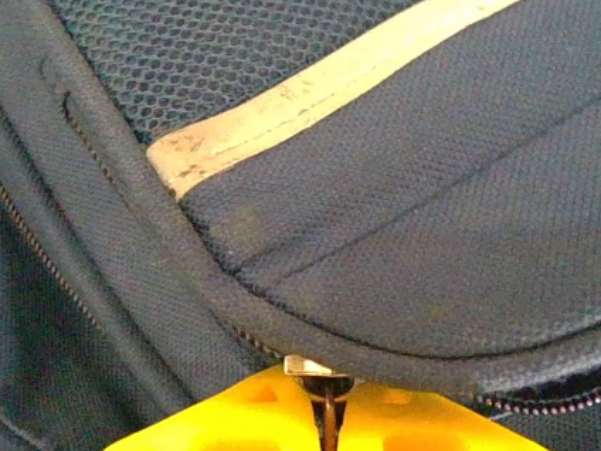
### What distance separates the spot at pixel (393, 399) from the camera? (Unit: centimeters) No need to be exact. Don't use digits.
Eight centimetres.

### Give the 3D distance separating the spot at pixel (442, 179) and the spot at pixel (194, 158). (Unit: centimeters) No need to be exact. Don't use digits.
Four centimetres.

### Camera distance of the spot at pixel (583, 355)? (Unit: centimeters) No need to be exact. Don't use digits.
Seven centimetres.

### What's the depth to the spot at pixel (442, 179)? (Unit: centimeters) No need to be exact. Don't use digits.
Eight centimetres.

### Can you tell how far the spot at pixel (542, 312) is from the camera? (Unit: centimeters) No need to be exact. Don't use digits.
Seven centimetres.

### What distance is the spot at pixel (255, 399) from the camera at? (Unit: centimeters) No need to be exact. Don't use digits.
Eight centimetres.

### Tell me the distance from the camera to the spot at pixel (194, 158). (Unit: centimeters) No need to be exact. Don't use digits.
Eight centimetres.

